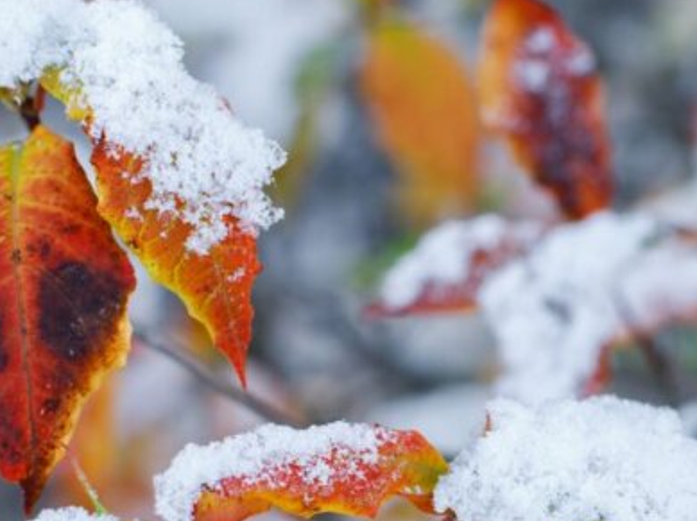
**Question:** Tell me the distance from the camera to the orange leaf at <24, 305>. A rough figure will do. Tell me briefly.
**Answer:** 277 millimeters or so.

